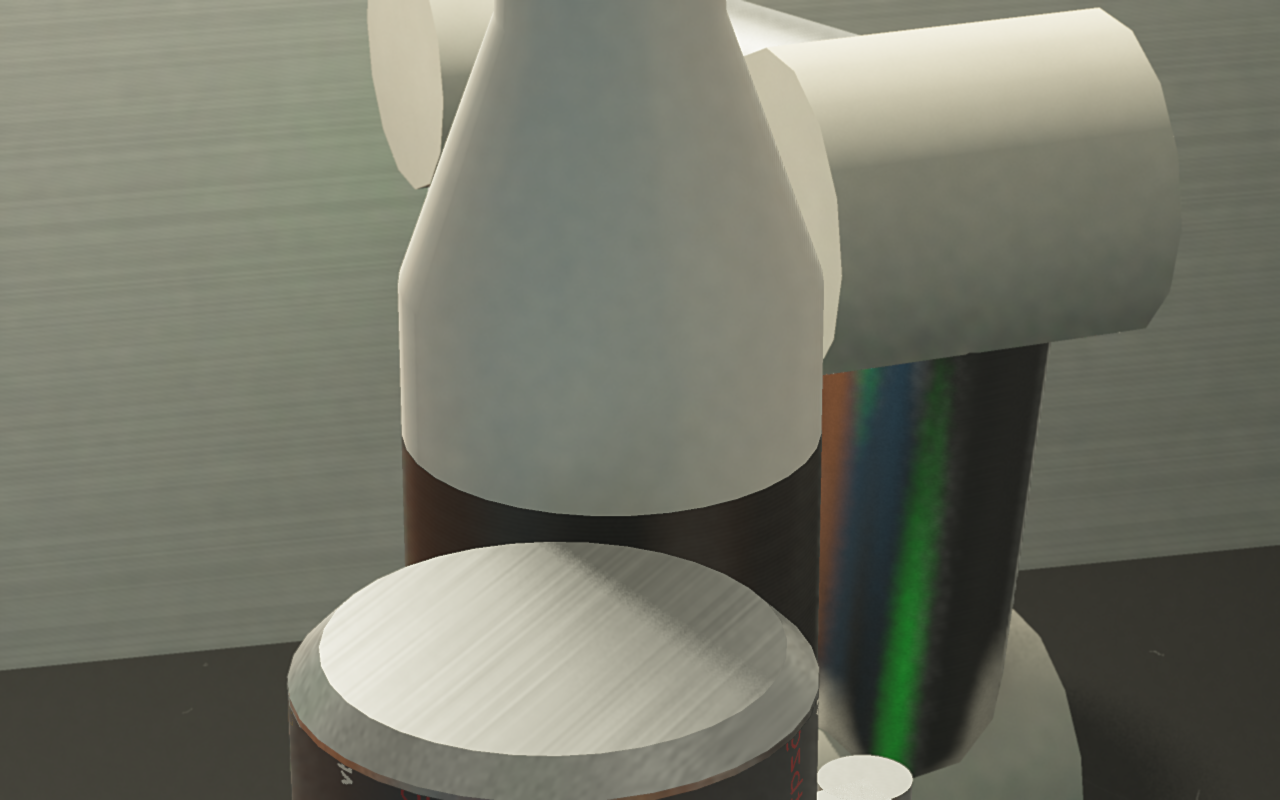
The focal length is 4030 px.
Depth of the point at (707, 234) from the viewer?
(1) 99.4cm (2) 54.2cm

2

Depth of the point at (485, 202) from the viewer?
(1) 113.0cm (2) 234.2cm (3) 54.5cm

3

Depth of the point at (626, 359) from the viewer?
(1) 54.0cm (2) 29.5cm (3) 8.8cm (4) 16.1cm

1

